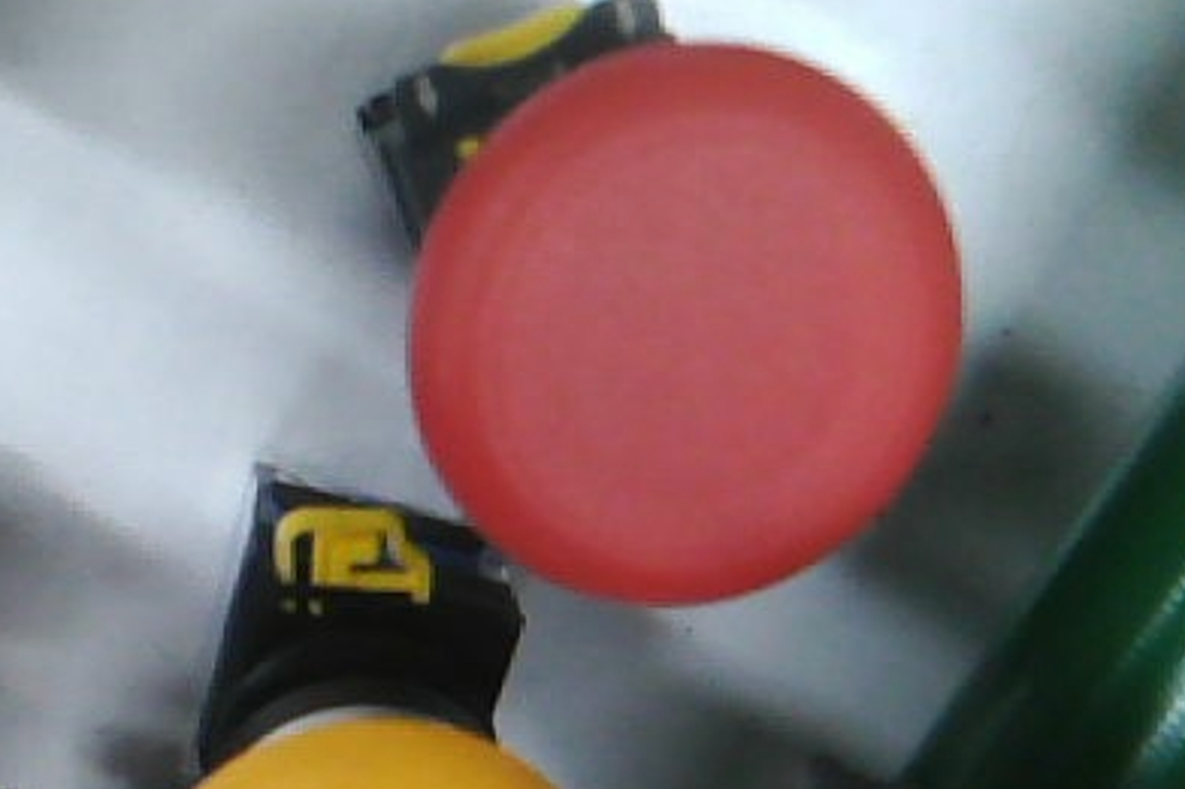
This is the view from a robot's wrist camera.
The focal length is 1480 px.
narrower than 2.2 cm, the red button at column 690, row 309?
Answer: No
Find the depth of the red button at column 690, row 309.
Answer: 99 mm
